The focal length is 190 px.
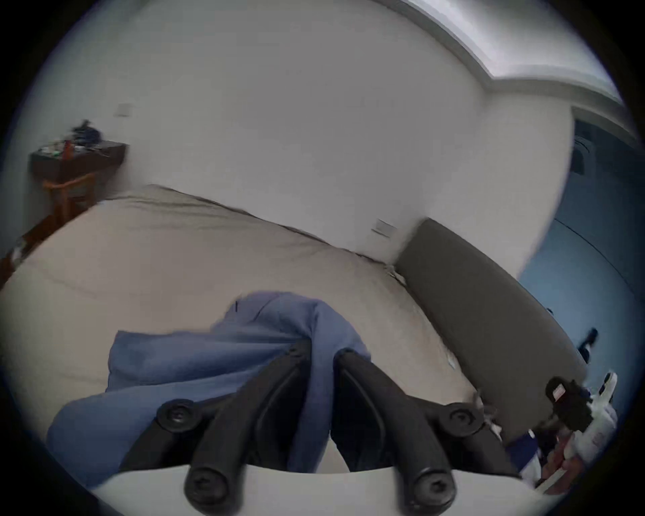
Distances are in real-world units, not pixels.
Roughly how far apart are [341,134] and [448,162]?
2.771 feet

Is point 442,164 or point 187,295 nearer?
point 187,295

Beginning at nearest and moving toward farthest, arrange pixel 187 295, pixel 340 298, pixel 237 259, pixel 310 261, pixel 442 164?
pixel 187 295 → pixel 237 259 → pixel 340 298 → pixel 310 261 → pixel 442 164

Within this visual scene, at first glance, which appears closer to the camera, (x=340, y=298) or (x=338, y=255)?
(x=340, y=298)

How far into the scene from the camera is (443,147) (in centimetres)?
104.8

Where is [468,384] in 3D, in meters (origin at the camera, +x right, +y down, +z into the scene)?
(0.685, 0.595, 0.593)

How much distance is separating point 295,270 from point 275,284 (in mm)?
157

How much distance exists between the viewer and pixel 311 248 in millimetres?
1140

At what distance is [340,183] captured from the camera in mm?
1127

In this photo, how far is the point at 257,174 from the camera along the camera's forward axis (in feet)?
3.340

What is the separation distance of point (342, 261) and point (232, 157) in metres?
0.921

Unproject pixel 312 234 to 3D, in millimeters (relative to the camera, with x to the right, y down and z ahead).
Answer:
(-71, -160, 1281)

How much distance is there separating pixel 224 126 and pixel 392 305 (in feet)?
4.552

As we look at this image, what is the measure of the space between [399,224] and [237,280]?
3.838 feet

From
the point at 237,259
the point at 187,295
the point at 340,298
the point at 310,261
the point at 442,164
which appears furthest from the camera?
the point at 442,164

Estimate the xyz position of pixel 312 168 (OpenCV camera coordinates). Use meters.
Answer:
(-0.062, -0.534, 1.054)

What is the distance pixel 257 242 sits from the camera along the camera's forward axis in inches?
35.64

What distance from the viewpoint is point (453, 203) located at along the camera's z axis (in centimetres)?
117.4

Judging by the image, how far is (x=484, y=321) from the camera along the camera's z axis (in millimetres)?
671

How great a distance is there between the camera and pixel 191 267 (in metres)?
0.562

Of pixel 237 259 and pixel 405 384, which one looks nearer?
pixel 405 384

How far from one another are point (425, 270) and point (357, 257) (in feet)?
1.586

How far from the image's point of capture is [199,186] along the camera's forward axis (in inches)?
38.47
